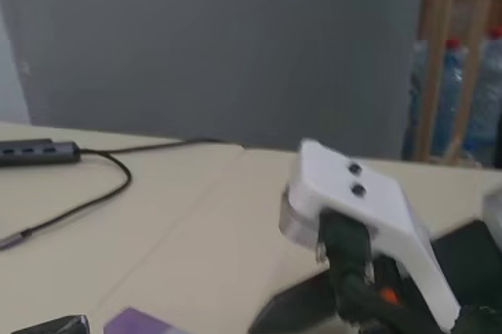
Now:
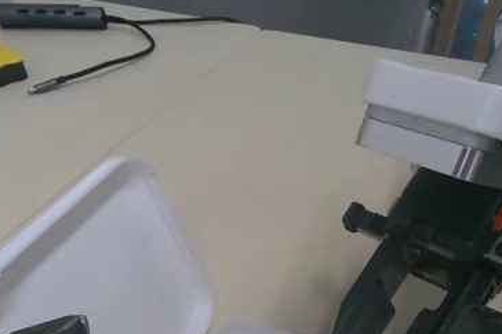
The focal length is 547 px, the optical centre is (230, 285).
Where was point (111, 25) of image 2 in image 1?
[85, 157]
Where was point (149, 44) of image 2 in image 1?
[126, 179]
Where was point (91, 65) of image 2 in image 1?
[62, 208]
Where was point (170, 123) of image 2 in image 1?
[150, 279]
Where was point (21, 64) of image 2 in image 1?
out of view
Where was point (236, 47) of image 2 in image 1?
[220, 173]
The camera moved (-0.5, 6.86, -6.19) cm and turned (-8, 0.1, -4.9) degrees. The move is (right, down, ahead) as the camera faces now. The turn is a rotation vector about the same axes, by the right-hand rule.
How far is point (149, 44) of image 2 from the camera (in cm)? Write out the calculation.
Same point in image 1: (126, 179)
Lens distortion: small
Corrected for the turn = (126, 179) rotated by (8, -0.1, 4.9) degrees = (134, 88)
Disparity in y = 88 - 44 = 44 px
Pixels from centre = 88 - 285 = -197 px
Depth = (focal length * move down - pixels from centre * move ahead) / disparity = (547 * 6.86 - (-197) * (-6.19)) / 44 = (3752.42 - 1219.43) / 44 = 2532.99 / 44 = 57.6 cm
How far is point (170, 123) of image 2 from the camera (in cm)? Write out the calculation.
Same point in image 1: (150, 279)
Lens distortion: small
Corrected for the turn = (150, 279) rotated by (8, -0.1, 4.9) degrees = (152, 195)
Disparity in y = 195 - 123 = 72 px
Pixels from centre = 195 - 285 = -90 px
Depth = (focal length * move down - pixels from centre * move ahead) / disparity = (547 * 6.86 - (-90) * (-6.19)) / 72 = (3752.42 - 557.1) / 72 = 3195.32 / 72 = 44.4 cm
